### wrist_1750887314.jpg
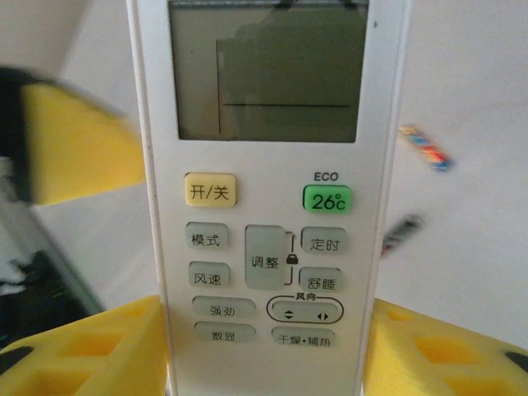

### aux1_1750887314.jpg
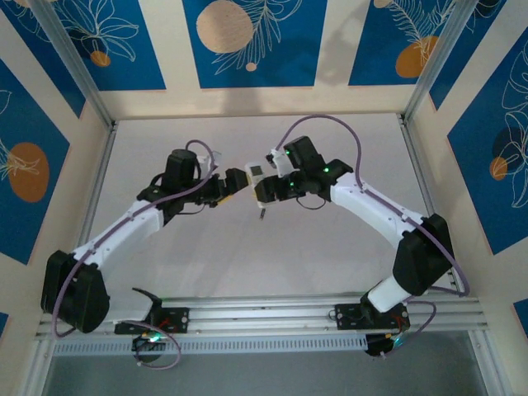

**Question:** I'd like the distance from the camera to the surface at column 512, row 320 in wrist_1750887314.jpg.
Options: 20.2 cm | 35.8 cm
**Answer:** 20.2 cm

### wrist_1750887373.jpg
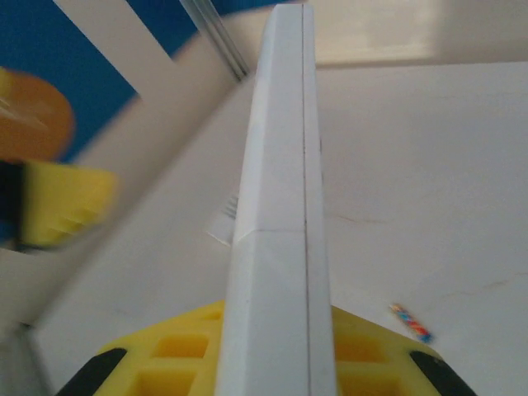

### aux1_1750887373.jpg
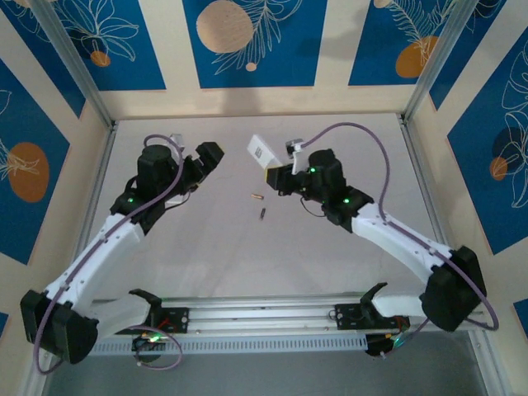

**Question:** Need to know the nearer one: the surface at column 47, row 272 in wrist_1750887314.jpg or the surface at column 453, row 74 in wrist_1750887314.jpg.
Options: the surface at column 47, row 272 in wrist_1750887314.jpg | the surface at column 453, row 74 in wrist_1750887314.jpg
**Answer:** the surface at column 453, row 74 in wrist_1750887314.jpg

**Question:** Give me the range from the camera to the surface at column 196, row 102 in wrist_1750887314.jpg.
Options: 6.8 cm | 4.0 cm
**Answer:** 6.8 cm

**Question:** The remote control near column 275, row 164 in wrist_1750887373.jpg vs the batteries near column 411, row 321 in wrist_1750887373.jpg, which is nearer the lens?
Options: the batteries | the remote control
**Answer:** the remote control

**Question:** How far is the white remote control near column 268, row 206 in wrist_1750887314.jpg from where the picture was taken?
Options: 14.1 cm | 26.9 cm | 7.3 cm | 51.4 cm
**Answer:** 7.3 cm

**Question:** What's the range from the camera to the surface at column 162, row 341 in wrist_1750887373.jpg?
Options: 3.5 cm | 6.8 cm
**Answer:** 6.8 cm

